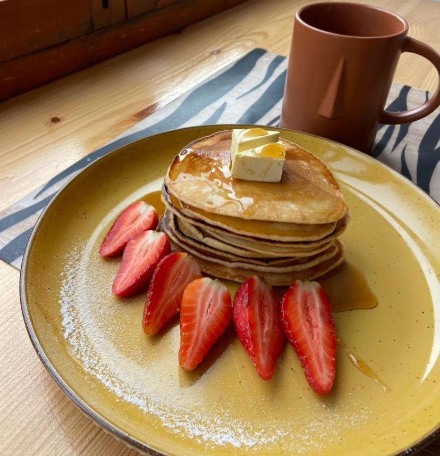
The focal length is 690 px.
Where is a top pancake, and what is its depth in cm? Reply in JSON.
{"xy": [251, 197], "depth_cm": 38.0}
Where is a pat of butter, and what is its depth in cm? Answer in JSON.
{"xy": [260, 163], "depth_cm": 38.2}
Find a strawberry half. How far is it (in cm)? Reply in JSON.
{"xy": [311, 332], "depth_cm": 35.6}
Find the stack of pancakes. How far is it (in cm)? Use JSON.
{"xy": [254, 215], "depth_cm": 37.2}
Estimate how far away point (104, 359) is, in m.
0.34
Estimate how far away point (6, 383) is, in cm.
34.7
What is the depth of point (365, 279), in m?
0.40
